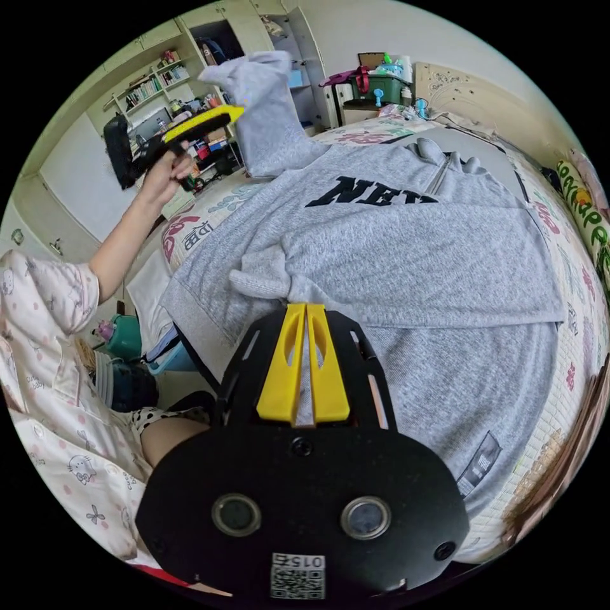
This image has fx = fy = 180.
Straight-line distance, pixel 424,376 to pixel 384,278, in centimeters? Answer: Roughly 14.5 centimetres in a straight line.
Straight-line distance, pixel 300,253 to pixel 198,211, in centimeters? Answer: Roughly 56.3 centimetres in a straight line.
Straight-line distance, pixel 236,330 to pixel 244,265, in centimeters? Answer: Roughly 11.1 centimetres in a straight line.
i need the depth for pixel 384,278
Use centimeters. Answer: That's 24.7 centimetres.
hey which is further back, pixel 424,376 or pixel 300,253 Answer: Pixel 300,253 is further.
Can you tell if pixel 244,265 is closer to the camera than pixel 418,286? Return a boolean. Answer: false
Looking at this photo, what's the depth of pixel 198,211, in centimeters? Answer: Roughly 55.0 centimetres.
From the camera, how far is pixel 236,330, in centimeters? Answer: It's about 27.6 centimetres away.
